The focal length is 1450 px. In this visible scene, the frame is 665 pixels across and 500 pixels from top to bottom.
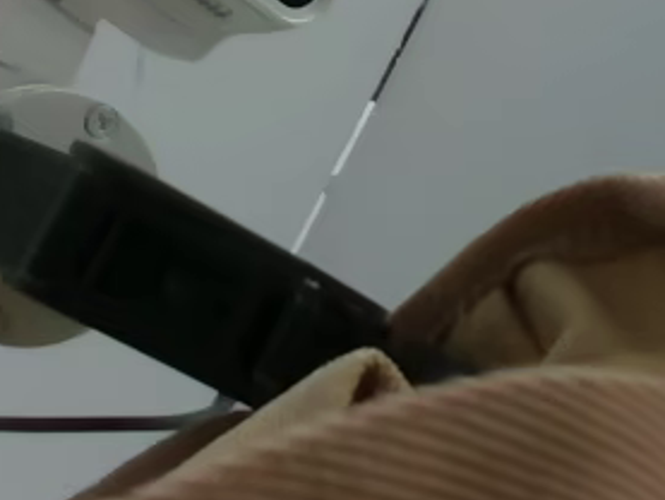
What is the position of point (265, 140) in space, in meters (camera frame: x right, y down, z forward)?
(-0.045, -0.073, 0.964)

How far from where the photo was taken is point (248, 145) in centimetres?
95.7

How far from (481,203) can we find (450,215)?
23 millimetres

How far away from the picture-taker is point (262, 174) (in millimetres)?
967

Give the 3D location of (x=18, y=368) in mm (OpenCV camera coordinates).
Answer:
(-190, 72, 895)

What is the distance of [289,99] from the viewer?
968 mm

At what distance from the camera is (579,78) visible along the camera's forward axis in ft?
2.84

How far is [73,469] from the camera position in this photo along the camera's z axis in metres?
0.93

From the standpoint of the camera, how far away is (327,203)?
0.97 meters

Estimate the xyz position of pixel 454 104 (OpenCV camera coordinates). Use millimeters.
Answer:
(79, -94, 931)

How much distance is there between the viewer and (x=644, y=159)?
2.621 feet

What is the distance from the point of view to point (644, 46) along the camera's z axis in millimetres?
839

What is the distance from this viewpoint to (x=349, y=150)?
982mm
